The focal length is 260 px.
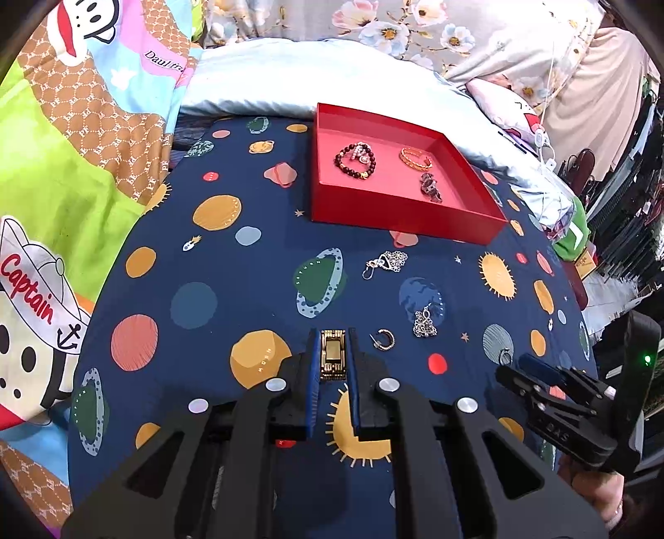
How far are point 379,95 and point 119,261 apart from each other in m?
0.604

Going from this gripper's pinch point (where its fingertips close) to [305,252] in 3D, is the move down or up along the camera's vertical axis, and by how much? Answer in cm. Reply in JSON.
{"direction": "up", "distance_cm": 5.1}

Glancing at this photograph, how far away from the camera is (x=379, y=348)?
19.6cm

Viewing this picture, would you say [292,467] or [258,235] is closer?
[292,467]

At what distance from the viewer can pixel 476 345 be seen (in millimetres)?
215

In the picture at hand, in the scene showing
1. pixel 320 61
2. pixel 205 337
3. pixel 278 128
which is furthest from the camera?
pixel 320 61

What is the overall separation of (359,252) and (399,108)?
416 millimetres

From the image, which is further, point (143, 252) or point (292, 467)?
point (143, 252)

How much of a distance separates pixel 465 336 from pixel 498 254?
156 mm

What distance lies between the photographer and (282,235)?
240mm

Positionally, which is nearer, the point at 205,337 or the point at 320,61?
the point at 205,337

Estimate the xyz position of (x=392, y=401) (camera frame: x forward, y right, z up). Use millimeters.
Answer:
(69, 19, -41)

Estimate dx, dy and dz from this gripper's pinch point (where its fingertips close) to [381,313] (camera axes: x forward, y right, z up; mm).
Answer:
(84, 42, -3)

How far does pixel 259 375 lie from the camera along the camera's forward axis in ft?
0.539

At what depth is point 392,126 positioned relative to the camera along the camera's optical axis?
0.389 meters

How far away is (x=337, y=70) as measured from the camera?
58.4 cm

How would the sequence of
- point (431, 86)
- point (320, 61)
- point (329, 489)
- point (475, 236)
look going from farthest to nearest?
point (431, 86) > point (320, 61) > point (475, 236) > point (329, 489)

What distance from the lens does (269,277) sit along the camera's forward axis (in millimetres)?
212

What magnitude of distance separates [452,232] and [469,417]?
25.9cm

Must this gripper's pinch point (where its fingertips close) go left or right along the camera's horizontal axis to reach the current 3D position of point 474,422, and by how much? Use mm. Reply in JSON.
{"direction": "right", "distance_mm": 40}

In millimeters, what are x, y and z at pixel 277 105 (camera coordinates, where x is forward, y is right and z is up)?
(366, -95, 282)

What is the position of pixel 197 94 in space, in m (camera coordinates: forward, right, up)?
(0.336, -0.246, 0.320)

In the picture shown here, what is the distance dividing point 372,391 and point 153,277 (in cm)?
20.5

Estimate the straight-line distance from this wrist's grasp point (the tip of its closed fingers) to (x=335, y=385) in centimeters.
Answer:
6.5

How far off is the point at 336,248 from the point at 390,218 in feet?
0.218

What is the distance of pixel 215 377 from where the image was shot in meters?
0.155

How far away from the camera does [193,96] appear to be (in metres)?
0.331
